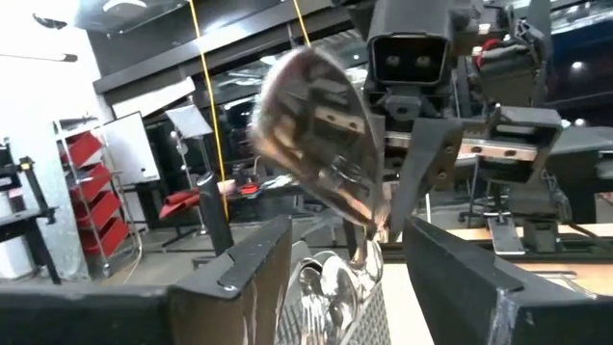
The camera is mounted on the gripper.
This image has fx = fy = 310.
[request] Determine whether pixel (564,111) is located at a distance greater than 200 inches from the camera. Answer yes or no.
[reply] No
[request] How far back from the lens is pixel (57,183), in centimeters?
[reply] 325 centimeters
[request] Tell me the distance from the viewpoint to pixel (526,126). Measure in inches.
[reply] 7 inches
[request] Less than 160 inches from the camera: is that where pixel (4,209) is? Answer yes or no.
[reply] Yes
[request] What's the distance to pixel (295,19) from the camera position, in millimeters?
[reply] 3556 millimeters
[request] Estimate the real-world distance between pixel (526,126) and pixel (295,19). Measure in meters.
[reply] 3.79 meters
